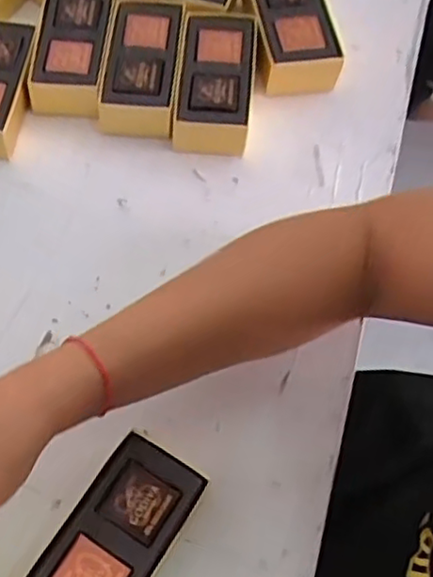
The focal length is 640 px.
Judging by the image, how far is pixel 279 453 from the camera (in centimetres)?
39.2

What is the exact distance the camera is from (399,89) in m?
0.563

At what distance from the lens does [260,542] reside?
369 millimetres

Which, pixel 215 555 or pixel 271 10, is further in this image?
pixel 271 10

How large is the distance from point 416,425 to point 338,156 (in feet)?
0.757

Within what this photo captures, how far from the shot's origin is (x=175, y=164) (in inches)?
19.76

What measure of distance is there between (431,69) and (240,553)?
787 millimetres

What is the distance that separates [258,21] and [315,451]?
34.0 cm

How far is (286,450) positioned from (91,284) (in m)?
0.170

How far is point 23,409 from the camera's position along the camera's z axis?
0.273 meters

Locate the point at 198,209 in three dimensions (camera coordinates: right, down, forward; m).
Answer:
(-0.016, -0.056, 0.481)

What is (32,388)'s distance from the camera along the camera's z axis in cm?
27.9

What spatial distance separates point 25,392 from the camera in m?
0.278

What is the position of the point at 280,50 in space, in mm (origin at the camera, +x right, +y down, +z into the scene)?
(45, -182, 535)

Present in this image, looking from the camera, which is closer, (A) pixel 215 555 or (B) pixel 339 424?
(A) pixel 215 555

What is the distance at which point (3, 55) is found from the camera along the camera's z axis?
499 millimetres

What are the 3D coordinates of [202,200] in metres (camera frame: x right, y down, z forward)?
(-0.013, -0.063, 0.485)

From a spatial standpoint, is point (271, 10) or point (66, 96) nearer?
point (66, 96)

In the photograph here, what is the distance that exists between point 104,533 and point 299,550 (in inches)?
4.52

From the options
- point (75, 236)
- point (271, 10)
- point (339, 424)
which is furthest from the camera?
point (271, 10)

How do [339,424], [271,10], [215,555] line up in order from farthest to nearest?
[271,10], [339,424], [215,555]

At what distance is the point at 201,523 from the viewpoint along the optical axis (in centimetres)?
36.9

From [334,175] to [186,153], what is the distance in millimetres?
110
